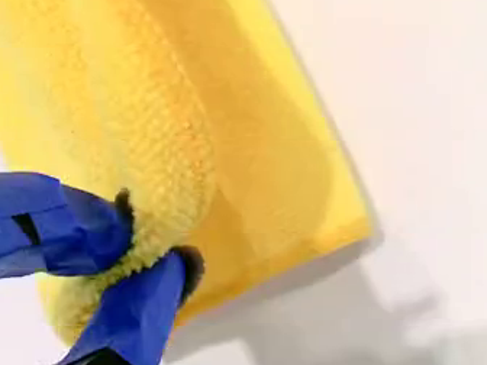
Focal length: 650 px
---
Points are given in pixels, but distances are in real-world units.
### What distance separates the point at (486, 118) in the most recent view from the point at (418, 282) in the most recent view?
48 millimeters

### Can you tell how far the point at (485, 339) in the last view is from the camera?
181 millimeters

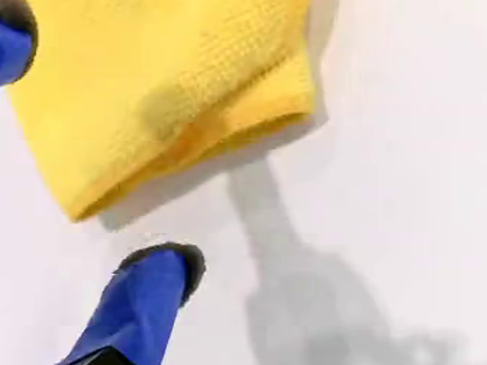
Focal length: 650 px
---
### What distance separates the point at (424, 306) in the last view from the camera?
185 millimeters

